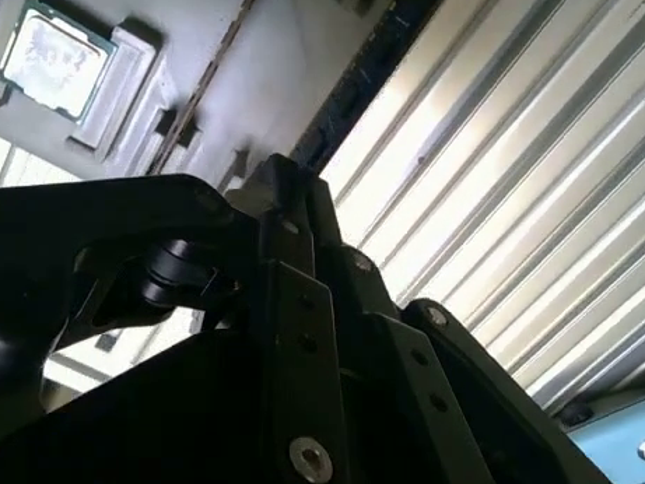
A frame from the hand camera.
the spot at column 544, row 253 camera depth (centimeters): 28
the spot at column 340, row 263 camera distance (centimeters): 11
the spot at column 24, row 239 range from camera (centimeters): 8
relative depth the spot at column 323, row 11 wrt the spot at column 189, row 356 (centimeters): 13
